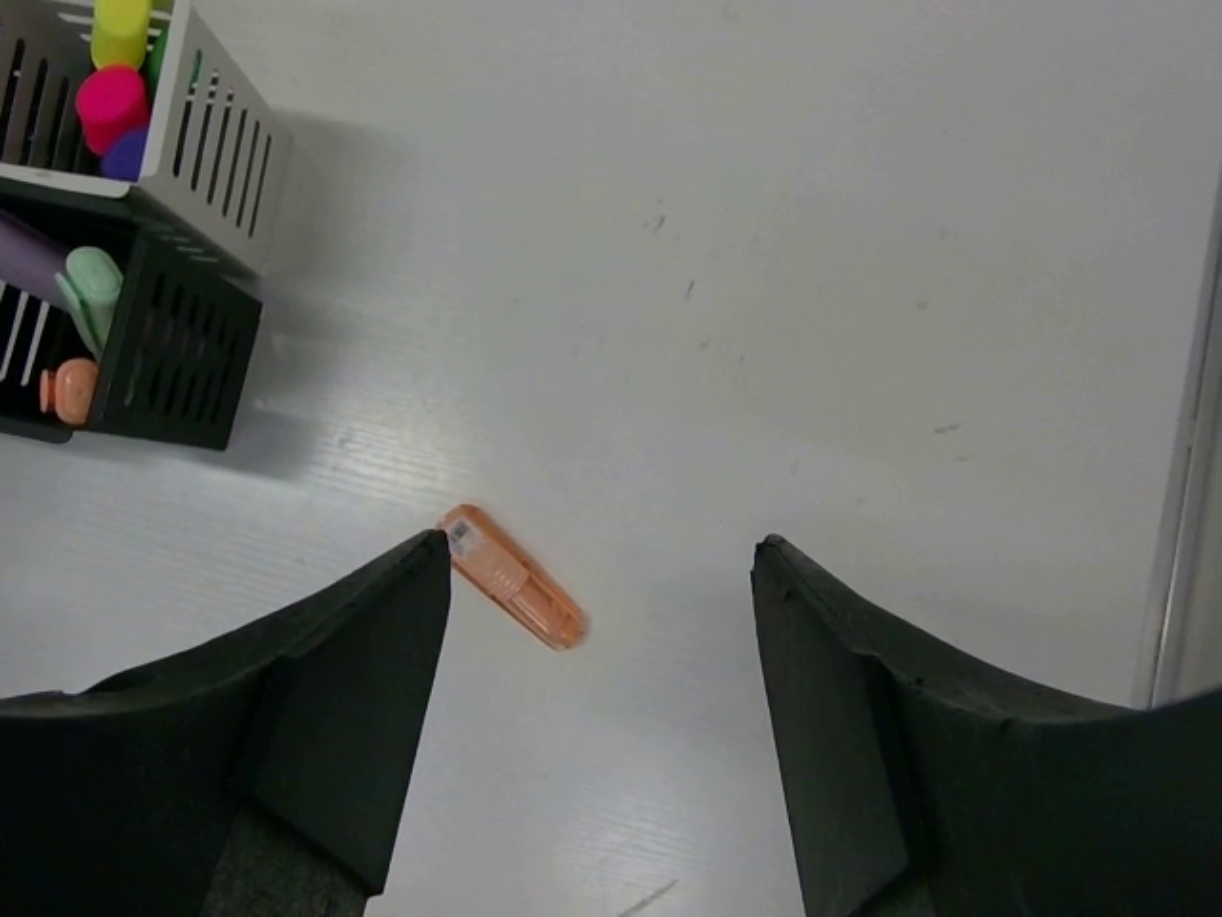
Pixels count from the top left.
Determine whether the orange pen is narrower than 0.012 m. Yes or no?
no
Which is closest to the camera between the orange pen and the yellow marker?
the yellow marker
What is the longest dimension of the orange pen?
0.085 m
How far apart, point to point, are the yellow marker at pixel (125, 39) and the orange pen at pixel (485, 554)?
0.238 m
